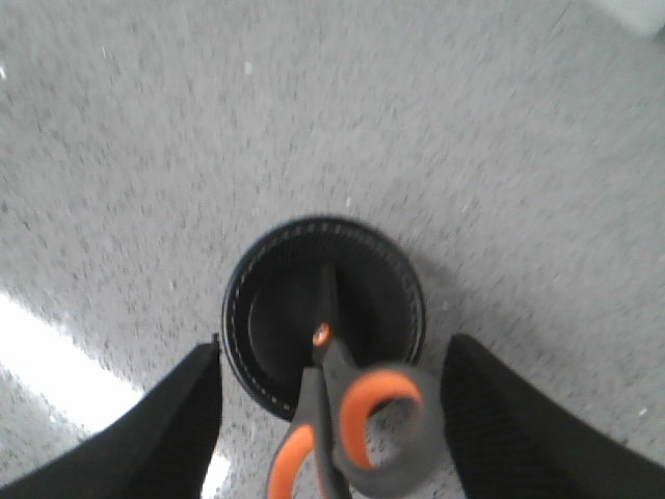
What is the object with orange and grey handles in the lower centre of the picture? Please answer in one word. Scissors
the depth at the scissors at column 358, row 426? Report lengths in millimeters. 139
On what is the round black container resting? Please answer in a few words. On a speckled grey surface
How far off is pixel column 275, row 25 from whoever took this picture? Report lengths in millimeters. 350
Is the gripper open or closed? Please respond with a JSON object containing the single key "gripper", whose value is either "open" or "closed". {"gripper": "open"}
